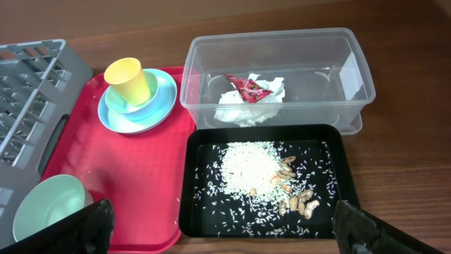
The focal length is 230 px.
Prompt: Give the straight-line distance between the red wrapper and the tool tip. [millimetres]
Response: Roughly 368 mm.

Prompt: Give the straight-line distance between the cup located at x=124, y=76 and the tool tip. [millimetres]
Response: Roughly 445 mm.

